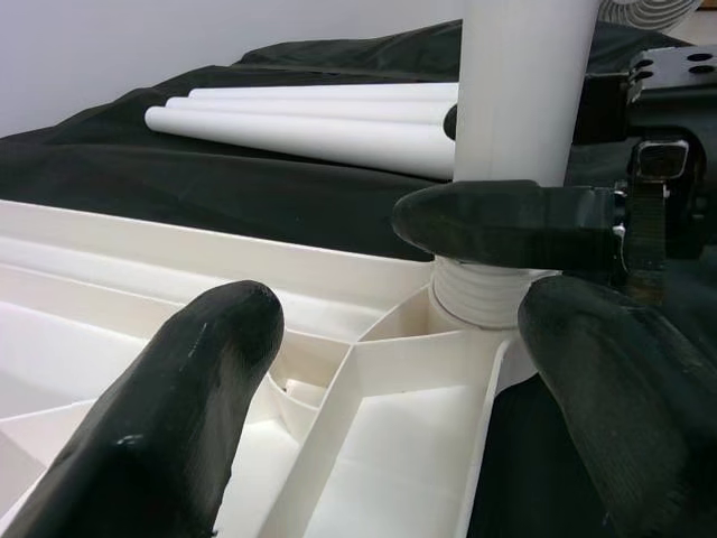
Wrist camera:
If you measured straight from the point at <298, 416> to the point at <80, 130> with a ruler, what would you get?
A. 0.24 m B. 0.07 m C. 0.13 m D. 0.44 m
D

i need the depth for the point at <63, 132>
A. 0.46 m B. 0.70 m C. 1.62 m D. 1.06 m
A

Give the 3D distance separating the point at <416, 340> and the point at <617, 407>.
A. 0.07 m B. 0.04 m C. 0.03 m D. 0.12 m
D

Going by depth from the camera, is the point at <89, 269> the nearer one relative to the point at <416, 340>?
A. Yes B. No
B

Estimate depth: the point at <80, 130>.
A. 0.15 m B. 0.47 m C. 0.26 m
B

